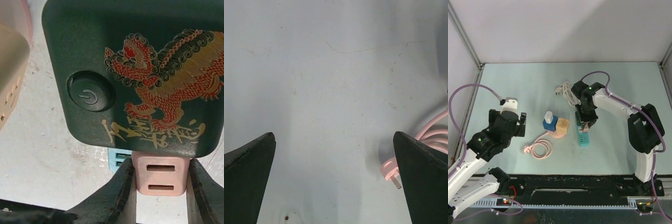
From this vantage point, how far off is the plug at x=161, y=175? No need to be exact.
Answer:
I'd say 5 inches.
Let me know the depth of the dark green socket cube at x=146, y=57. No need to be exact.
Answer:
Depth: 3 inches.
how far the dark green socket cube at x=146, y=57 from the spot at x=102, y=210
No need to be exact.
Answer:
roughly 2 inches
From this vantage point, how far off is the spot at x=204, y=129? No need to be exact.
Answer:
Looks like 4 inches.
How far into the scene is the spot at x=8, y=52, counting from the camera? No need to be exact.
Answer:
About 5 inches from the camera.
